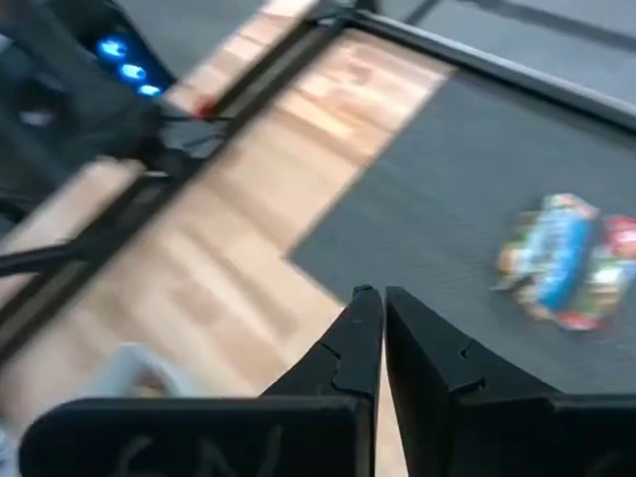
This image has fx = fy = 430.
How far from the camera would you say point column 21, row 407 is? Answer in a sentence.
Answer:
Measured from the camera, point column 21, row 407 is 55.3cm away.
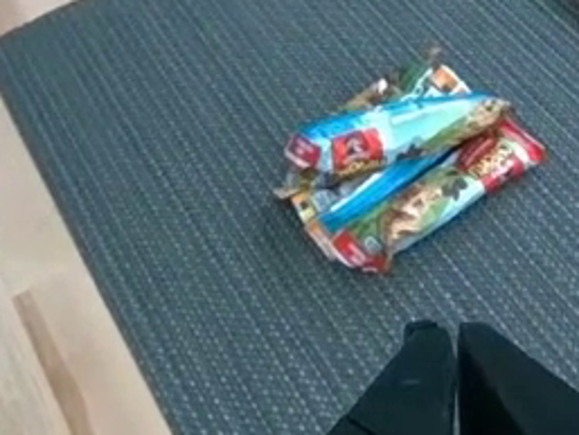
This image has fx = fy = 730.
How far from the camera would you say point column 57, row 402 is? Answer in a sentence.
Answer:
Measured from the camera, point column 57, row 402 is 39.9cm away.
